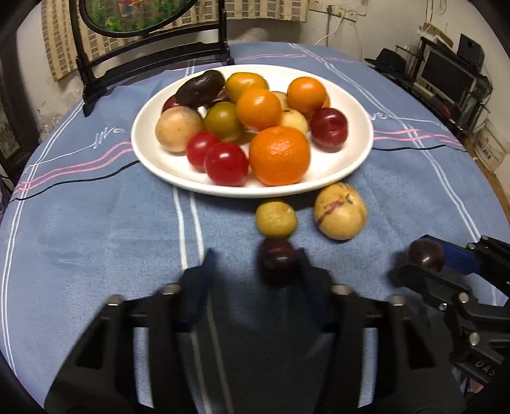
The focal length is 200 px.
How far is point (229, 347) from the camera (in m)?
0.091
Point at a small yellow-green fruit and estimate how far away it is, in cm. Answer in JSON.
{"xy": [276, 218], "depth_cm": 11.9}
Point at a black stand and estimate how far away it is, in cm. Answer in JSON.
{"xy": [159, 57], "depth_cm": 31.5}
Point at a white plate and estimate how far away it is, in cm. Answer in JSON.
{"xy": [350, 165], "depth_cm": 12.8}
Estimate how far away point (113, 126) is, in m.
0.200
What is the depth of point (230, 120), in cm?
15.6
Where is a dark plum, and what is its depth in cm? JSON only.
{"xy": [277, 265], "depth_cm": 10.5}
